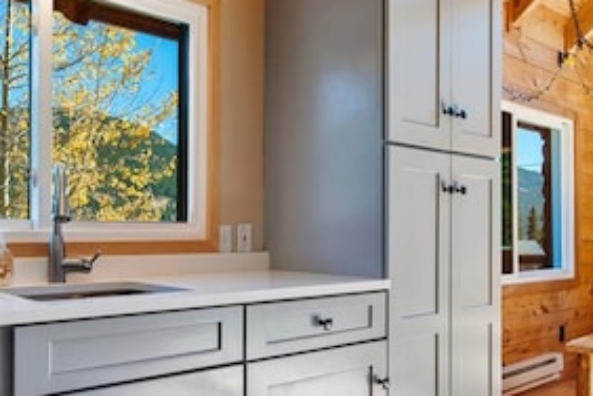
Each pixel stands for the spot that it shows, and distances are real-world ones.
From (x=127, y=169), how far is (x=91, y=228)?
30 centimetres

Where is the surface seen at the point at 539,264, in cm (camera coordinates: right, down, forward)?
(180, 51, 458)

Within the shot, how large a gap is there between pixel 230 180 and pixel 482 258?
113 cm

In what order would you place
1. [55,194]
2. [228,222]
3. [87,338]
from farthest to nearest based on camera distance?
[228,222] → [55,194] → [87,338]

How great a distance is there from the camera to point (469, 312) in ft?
8.20

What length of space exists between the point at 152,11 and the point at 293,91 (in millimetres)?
648

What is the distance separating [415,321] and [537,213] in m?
2.81

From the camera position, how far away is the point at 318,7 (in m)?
2.42

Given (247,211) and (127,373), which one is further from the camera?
(247,211)

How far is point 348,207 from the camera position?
2.24m

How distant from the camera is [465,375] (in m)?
2.45

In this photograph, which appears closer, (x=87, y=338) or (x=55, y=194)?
(x=87, y=338)

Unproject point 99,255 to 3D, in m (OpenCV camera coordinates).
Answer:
(-0.68, 0.20, 1.96)

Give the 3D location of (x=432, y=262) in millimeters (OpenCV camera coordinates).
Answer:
(515, 255, 2322)

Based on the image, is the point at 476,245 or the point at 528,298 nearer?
the point at 476,245

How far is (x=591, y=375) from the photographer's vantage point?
344 centimetres

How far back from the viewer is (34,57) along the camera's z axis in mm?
1994

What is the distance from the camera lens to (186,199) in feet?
7.90

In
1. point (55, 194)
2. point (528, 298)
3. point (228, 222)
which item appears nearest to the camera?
point (55, 194)

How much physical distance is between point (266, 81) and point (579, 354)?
2.41m

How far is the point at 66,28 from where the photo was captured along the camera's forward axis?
6.94 ft

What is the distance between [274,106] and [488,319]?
1.31 meters

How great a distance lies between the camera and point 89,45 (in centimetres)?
218
